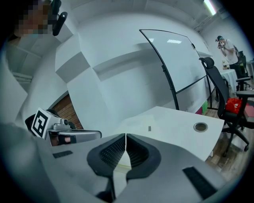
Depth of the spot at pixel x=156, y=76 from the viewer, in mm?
The depth of the spot at pixel x=156, y=76 is 787 mm.
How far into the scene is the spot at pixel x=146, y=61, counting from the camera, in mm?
As far as I can tell, the spot at pixel x=146, y=61 is 758 mm from the camera.
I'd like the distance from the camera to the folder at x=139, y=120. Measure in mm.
The folder at x=139, y=120 is at a depth of 369 mm.
